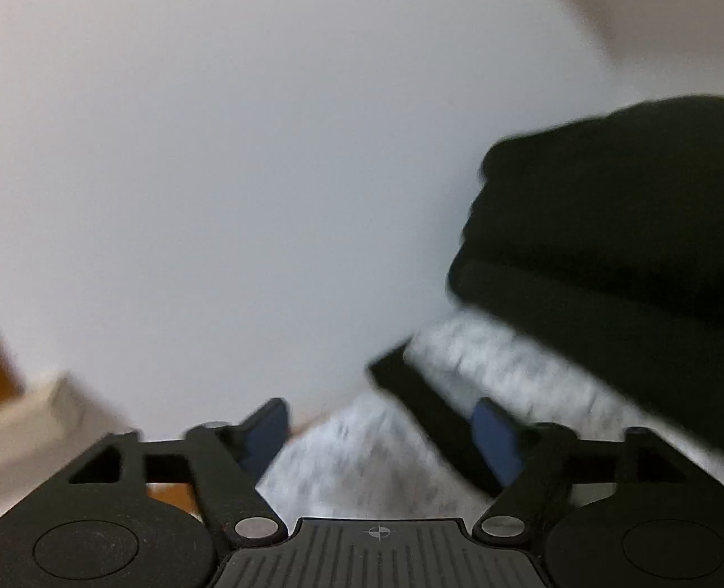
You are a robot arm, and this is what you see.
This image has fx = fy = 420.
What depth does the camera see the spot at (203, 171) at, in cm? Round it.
I'd estimate 22 cm.
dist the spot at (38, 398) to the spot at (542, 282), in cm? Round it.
Roughly 32 cm.
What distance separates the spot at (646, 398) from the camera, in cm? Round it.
Its depth is about 16 cm.
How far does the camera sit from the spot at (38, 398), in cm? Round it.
It's 20 cm away.
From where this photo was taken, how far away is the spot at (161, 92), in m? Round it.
About 0.20 m from the camera.
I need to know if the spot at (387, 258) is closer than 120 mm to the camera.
No.
